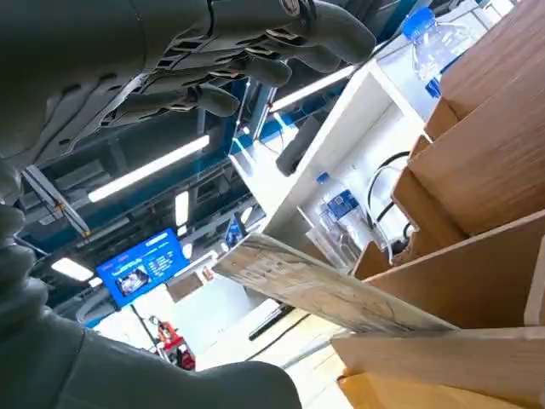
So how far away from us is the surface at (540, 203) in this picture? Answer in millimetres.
154 mm
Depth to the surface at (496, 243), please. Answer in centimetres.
9.2 cm
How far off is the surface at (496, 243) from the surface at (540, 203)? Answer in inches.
3.4 in
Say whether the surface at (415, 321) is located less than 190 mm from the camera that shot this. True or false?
true
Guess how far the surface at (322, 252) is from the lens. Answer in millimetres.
1056 mm
